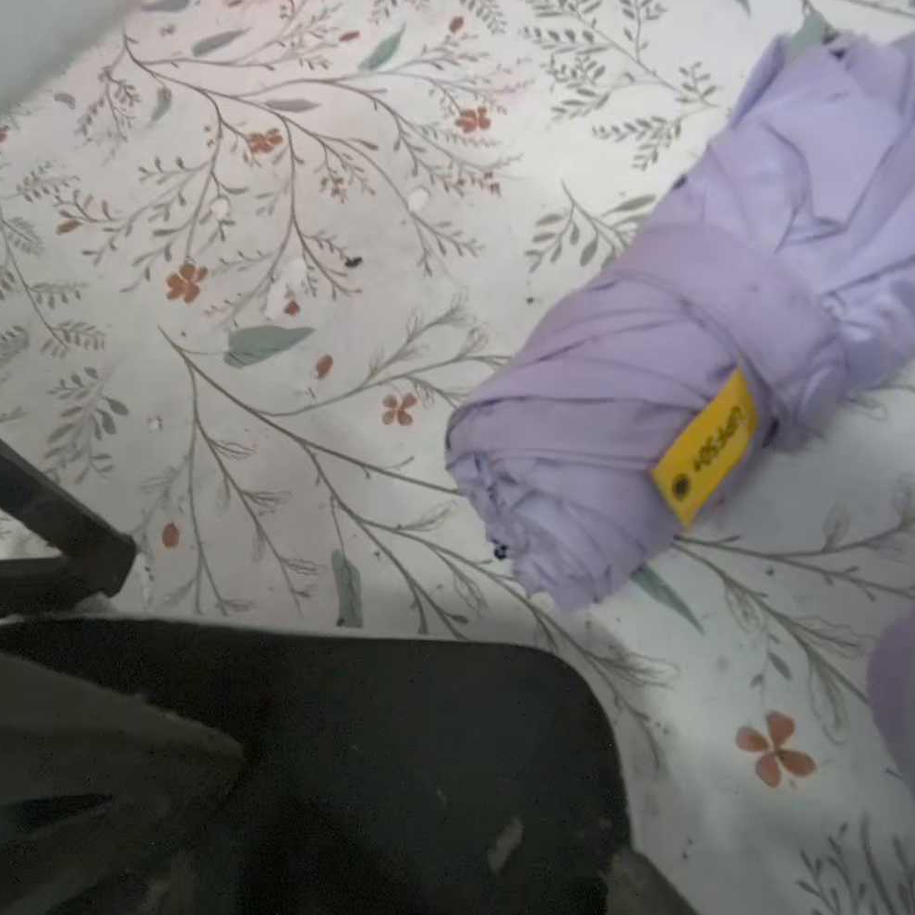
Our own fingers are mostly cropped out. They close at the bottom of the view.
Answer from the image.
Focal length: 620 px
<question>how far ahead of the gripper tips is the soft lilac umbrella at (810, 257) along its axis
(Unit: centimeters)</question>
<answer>8.1 cm.</answer>
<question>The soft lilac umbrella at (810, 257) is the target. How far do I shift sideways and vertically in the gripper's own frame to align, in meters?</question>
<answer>Right 0.086 m; up 0.079 m.</answer>
